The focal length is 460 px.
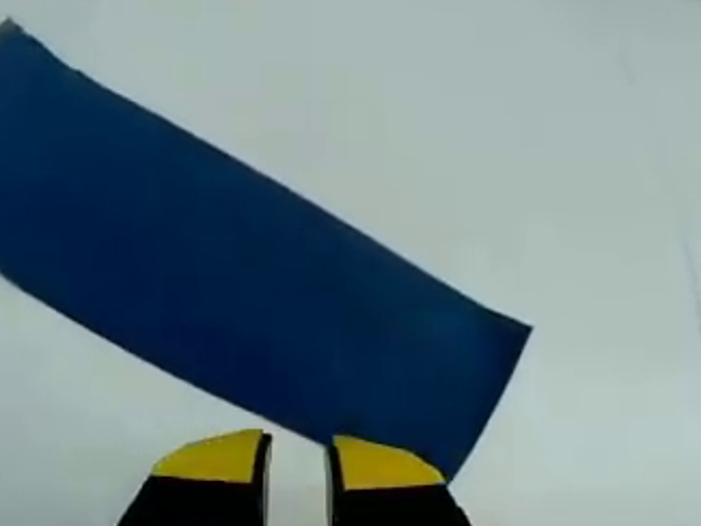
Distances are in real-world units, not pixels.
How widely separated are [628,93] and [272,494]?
0.403 m

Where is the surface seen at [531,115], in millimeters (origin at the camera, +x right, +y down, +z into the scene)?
(130, -100, 292)

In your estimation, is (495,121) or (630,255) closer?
(630,255)

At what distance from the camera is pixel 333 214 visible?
0.750ft

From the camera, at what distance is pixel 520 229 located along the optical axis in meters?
0.241

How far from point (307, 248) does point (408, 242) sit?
0.051m

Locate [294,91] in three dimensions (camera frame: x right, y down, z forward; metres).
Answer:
(-0.034, -0.108, 0.273)

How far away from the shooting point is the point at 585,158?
0.279 metres

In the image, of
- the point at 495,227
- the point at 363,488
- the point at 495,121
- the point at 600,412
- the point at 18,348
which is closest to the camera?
the point at 363,488

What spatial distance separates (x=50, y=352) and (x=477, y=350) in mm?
196

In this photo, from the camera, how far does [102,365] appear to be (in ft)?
0.579

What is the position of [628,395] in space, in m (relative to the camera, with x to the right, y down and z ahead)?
(0.147, 0.071, 0.200)

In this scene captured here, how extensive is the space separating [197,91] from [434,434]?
0.239 meters

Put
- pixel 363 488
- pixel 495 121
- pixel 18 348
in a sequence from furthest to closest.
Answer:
1. pixel 495 121
2. pixel 18 348
3. pixel 363 488

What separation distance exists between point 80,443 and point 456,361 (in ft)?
0.549

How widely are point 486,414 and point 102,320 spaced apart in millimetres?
177

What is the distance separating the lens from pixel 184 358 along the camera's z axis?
183 millimetres

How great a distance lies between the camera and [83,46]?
0.280 m

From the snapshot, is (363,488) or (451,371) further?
(451,371)

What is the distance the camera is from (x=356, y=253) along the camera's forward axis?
0.219 m

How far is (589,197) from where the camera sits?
262 millimetres

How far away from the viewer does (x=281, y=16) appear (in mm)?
316

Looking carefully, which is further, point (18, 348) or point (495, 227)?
point (495, 227)
